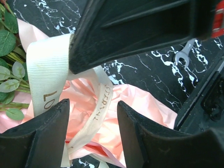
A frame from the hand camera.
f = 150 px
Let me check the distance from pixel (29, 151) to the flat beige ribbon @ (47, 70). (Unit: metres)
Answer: 0.051 metres
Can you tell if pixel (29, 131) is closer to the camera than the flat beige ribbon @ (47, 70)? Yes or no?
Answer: yes
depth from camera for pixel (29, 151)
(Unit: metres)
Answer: 0.057 metres
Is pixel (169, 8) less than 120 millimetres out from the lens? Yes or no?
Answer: yes
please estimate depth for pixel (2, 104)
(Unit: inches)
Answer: 8.8 inches
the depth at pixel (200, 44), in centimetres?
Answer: 47.4 centimetres
